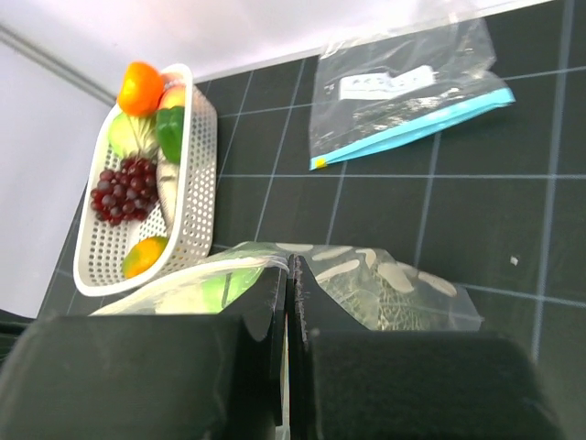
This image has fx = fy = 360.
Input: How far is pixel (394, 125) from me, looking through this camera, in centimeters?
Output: 39
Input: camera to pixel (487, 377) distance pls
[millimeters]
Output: 31
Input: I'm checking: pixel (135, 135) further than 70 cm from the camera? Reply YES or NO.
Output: NO
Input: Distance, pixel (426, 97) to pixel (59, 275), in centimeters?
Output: 77
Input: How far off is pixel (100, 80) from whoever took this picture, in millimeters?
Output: 823
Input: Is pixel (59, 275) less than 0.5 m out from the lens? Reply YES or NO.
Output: NO
